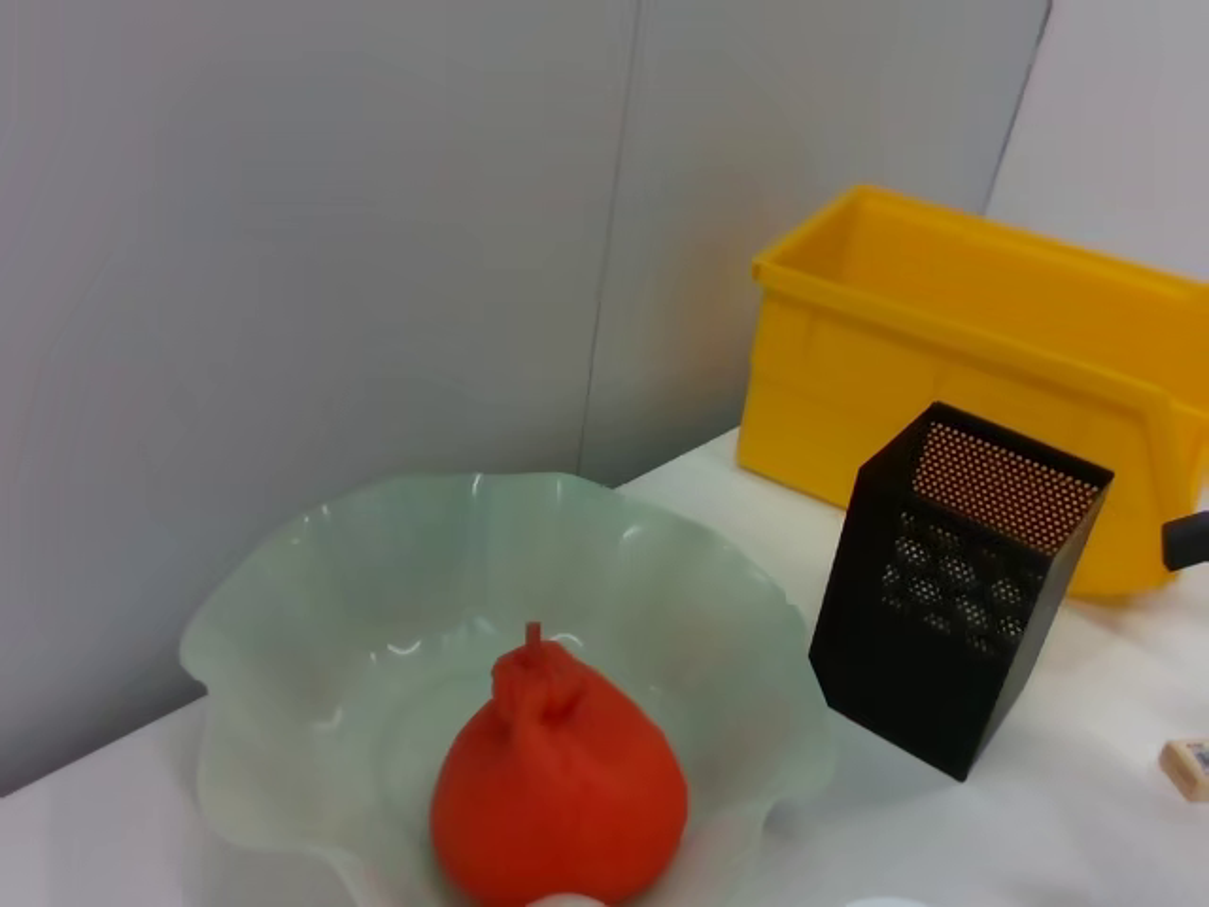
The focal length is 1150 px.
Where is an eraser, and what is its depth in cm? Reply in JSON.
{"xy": [1185, 756], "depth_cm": 44.2}
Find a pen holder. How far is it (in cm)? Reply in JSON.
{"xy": [920, 632], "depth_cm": 41.8}
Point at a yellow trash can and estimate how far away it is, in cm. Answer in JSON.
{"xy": [1092, 376], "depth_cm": 46.9}
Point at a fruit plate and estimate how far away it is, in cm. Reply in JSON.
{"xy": [350, 641], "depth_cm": 43.5}
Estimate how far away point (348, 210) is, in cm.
42.2
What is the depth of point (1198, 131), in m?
0.735
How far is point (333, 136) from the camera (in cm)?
40.3
